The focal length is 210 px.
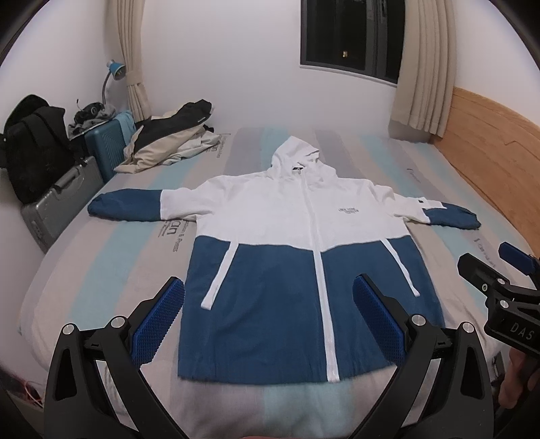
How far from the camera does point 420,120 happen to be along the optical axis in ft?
3.065

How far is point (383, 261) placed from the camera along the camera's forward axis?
399 mm

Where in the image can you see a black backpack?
[32, 142]

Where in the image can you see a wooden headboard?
(489, 142)

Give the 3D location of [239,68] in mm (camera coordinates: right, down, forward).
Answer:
(-162, -871, 931)

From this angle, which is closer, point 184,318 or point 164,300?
point 164,300

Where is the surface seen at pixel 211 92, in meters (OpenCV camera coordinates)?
(-0.331, -0.762, 1.011)

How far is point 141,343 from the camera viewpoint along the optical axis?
6.0 cm

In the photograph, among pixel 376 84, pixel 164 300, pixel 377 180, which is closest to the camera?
pixel 164 300

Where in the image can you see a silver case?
(57, 206)

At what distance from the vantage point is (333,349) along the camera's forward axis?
268mm

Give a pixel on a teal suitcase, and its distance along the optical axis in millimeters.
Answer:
(108, 149), 770 millimeters

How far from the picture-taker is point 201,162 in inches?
33.14

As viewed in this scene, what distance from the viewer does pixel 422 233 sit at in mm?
488

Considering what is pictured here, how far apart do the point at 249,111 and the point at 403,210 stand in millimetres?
978

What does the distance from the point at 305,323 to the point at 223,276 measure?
17.1cm

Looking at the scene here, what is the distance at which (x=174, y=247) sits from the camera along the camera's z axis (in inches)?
17.76

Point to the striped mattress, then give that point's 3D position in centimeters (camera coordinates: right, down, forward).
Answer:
(111, 263), at (-37.9, 10.1, 39.4)

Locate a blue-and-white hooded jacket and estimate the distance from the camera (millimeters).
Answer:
(297, 270), 393 millimeters

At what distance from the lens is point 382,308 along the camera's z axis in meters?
0.077

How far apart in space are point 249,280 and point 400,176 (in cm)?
83.5

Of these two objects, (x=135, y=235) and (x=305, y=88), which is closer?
(x=135, y=235)

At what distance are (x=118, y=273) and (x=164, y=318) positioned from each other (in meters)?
0.419
